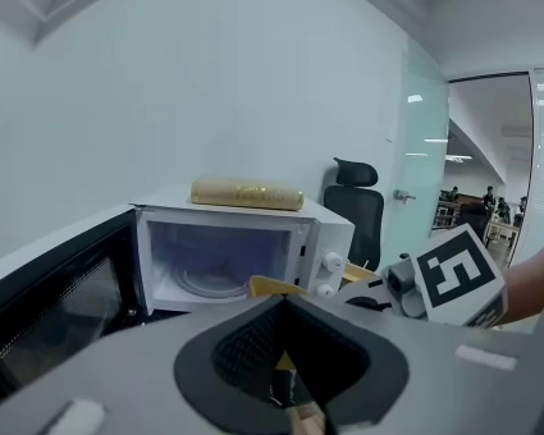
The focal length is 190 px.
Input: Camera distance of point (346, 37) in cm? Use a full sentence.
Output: The distance from the camera to point (346, 37) comes out to 89.0cm.
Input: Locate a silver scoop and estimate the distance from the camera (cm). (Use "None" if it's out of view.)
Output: None
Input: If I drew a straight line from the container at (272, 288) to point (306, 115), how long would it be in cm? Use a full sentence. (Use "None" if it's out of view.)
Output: The distance separating the container at (272, 288) and point (306, 115) is roughly 96.0cm.
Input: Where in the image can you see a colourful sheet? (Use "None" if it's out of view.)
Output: None
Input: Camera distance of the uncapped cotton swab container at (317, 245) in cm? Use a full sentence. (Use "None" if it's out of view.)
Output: None
